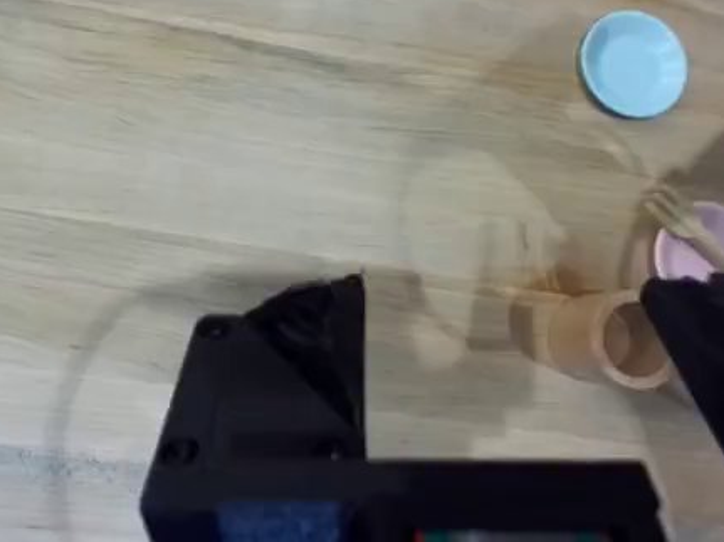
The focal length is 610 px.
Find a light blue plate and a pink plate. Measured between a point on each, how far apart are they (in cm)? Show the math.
Light blue plate: at (634, 61), depth ~ 44.1 cm
Pink plate: at (679, 264), depth ~ 42.4 cm
Offset across the image ~ 14.8 cm
Depth offset = 44.1 - 42.4 = 1.7 cm
Straight-line distance = sqrt(offset across the image**2 + depth offset**2) = sqrt(14.8**2 + 1.7**2) = 14.9 cm
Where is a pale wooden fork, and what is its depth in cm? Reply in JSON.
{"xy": [667, 205], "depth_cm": 41.7}
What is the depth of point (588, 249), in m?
0.422
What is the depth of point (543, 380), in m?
0.406
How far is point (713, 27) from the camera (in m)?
0.459
